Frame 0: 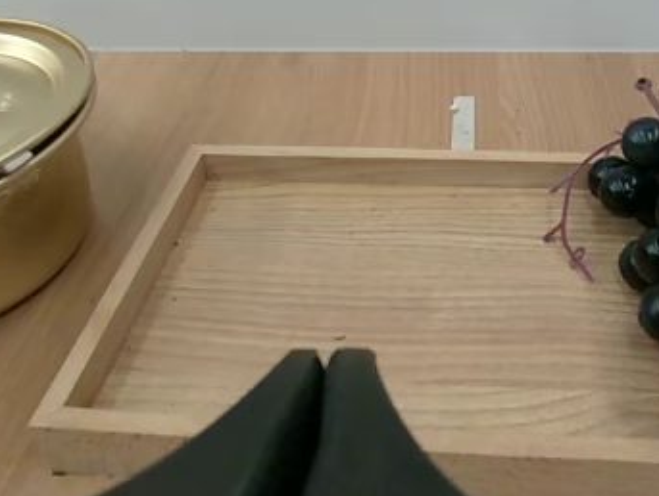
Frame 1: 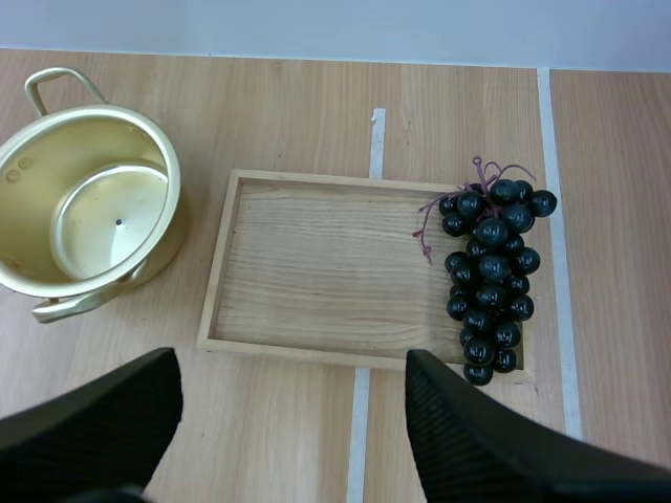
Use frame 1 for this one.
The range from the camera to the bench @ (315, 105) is 41.3 centimetres.
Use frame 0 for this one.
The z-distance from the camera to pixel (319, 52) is 48.2 centimetres.
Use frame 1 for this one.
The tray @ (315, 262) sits 35.4 centimetres from the camera.
